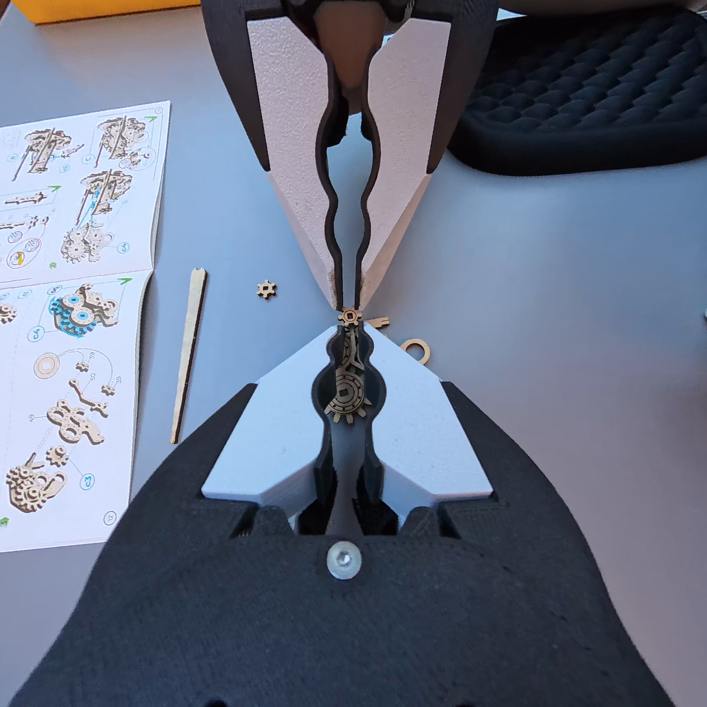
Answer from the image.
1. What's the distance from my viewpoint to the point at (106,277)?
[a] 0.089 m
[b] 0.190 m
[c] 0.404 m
[b]
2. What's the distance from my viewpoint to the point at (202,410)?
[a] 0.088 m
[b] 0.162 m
[b]
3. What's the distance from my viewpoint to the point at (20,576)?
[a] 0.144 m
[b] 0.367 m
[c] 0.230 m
[a]
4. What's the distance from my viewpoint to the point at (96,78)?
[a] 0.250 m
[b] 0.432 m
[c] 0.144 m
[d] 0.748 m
[a]
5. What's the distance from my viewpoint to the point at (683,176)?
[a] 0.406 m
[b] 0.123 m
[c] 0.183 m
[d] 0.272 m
[c]
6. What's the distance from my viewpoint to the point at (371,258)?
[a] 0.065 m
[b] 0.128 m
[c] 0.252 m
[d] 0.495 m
[b]
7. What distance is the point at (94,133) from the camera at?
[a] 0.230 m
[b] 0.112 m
[a]
